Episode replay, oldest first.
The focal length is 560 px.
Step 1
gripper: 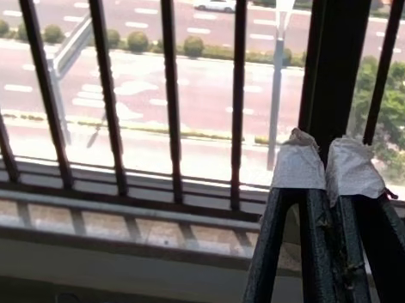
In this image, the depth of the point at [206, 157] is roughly 1.2 m.
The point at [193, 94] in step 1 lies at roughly 1.1 m from the camera.
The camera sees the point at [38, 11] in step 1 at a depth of 1.1 m.
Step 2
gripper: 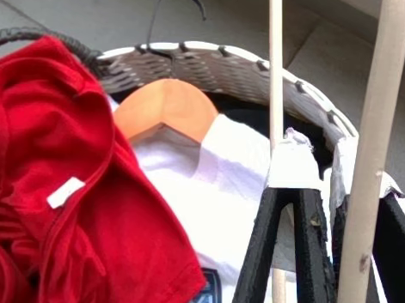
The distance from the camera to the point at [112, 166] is 0.5 m.
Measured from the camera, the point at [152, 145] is 0.5 m away.
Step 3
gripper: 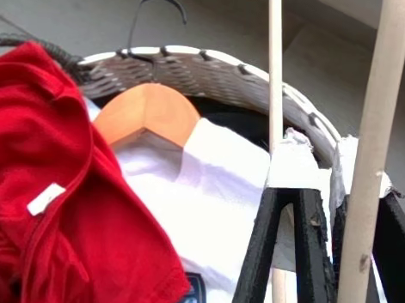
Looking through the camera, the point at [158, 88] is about 0.5 m away.
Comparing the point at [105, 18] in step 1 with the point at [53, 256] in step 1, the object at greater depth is the point at [53, 256] in step 1.
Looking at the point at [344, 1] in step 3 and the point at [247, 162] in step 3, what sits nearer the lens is the point at [247, 162] in step 3.
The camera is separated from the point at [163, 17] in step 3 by 0.9 m.
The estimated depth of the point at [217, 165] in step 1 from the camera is 1.2 m.
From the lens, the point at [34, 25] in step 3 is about 1.0 m away.
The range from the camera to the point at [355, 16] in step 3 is 0.7 m.
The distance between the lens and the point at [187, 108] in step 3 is 0.5 m.
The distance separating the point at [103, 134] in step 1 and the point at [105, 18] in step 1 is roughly 0.3 m.
